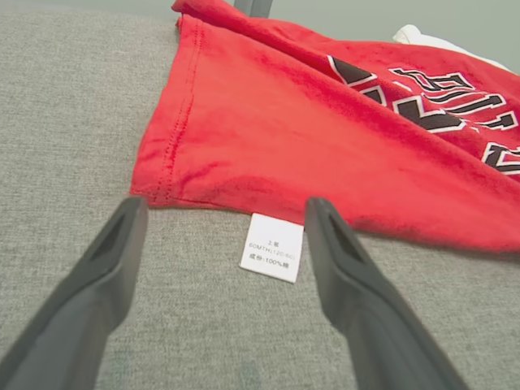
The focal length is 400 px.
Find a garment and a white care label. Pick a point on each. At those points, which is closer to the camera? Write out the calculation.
Garment: at (450, 153), depth: about 24.8 cm
White care label: at (276, 236), depth: about 18.9 cm
Comparison: 18.9 < 24.8
Closer: white care label
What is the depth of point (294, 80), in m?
0.295
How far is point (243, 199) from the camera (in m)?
0.196
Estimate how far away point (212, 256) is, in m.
0.178
